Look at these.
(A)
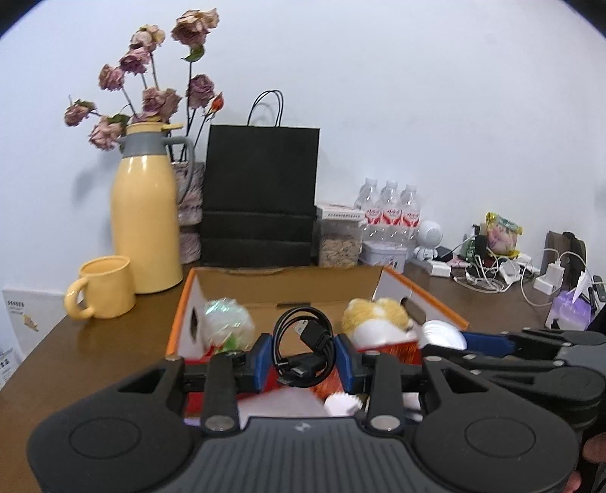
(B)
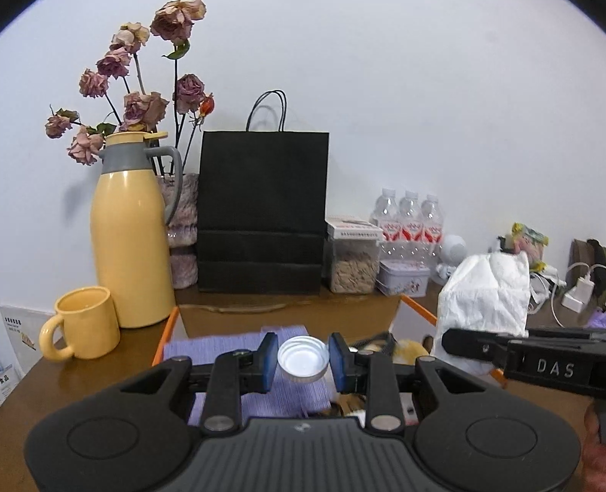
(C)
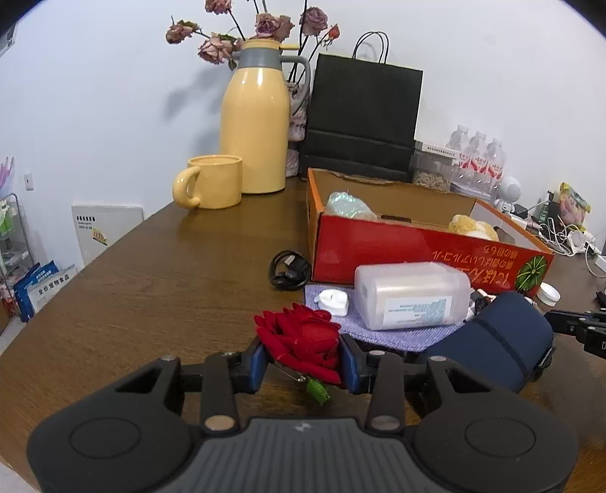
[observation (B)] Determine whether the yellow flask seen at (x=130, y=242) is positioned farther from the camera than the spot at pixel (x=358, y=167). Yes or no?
no
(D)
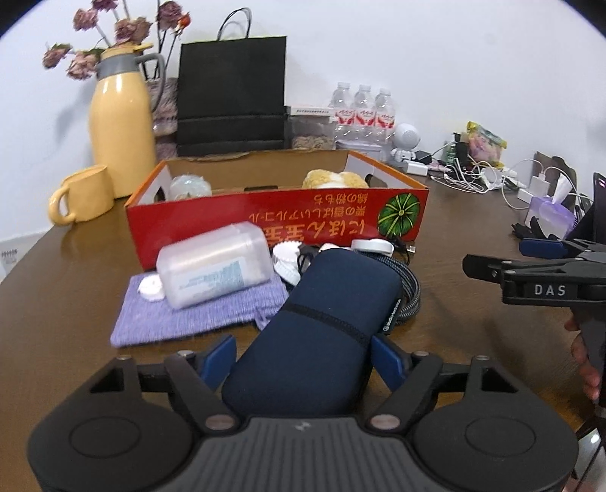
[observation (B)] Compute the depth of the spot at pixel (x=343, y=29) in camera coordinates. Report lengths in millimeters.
The z-distance from the camera to the spot at pixel (x=343, y=29) is 562 millimetres.
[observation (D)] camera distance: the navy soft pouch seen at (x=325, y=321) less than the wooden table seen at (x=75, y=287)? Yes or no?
yes
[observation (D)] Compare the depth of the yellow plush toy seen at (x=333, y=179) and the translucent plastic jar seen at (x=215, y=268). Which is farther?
Of the yellow plush toy seen at (x=333, y=179) and the translucent plastic jar seen at (x=215, y=268), the camera is farther from the yellow plush toy.
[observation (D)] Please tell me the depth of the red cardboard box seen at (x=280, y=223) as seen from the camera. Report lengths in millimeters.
The red cardboard box seen at (x=280, y=223) is at a depth of 271 millimetres.
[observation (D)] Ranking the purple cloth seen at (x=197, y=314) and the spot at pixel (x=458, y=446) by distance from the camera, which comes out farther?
Comparing the purple cloth seen at (x=197, y=314) with the spot at pixel (x=458, y=446), the object at greater depth is the purple cloth seen at (x=197, y=314).
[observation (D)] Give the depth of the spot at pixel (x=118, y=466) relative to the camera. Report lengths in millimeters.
Relative to the camera, the spot at pixel (x=118, y=466) sits at a depth of 38 millimetres.
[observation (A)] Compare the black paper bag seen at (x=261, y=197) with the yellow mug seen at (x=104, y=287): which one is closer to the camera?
Weighing the black paper bag seen at (x=261, y=197) against the yellow mug seen at (x=104, y=287) for camera distance, the nearer is the yellow mug.
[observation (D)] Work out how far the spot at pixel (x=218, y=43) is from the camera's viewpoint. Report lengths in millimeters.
From the lens, the spot at pixel (x=218, y=43) is about 458 millimetres away.
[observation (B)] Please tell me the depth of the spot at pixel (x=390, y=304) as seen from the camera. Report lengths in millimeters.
In camera coordinates, the spot at pixel (x=390, y=304) has a depth of 406 millimetres.
